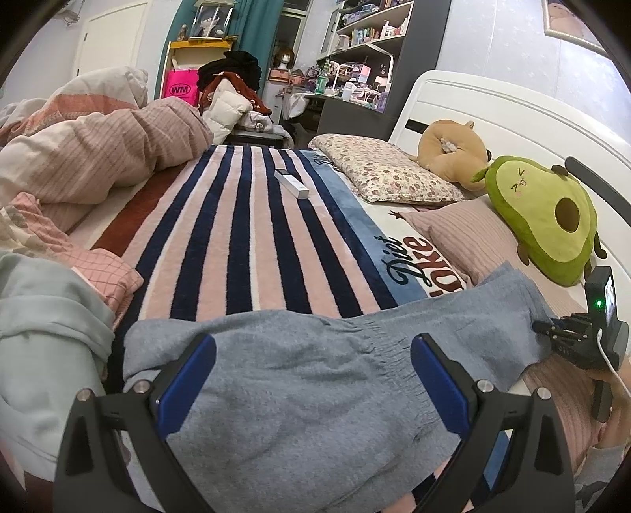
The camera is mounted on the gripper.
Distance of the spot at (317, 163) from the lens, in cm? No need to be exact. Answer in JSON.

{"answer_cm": 83}

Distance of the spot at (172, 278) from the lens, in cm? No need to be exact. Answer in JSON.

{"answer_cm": 28}

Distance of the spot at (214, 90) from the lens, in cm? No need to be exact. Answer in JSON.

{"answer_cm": 123}

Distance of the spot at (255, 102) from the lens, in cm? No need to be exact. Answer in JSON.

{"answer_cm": 138}

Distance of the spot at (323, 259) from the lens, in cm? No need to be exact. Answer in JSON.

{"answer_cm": 39}

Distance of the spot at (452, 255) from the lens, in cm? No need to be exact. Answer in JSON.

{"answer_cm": 45}

